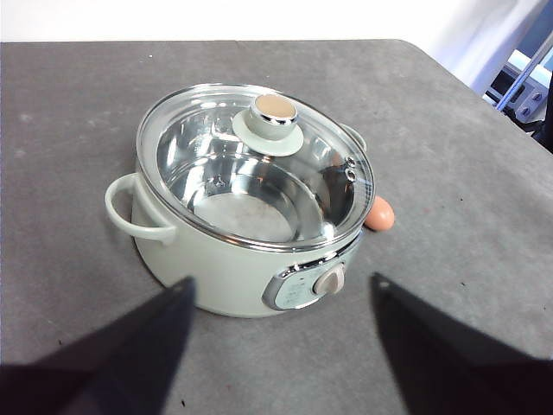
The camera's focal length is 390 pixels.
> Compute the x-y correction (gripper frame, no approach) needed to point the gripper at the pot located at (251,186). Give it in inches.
To line the gripper up with the pot located at (251,186) in its own frame, it should move 1.6 in to the left and 3.0 in down.
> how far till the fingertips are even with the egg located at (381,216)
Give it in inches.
15.3 in.
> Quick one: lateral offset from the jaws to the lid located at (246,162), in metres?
Probably 0.044 m to the left.
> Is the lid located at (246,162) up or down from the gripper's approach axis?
You'd move down.
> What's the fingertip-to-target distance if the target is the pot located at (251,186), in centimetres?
Approximately 37.4 cm.
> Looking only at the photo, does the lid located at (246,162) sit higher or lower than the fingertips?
In the photo, the lid located at (246,162) appears higher than the fingertips.
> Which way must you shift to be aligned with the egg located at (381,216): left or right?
From what I can see, right.
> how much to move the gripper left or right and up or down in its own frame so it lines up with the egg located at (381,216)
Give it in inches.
The gripper should go 5.4 in to the right and 5.1 in down.
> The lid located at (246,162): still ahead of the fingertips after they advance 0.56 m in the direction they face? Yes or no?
No
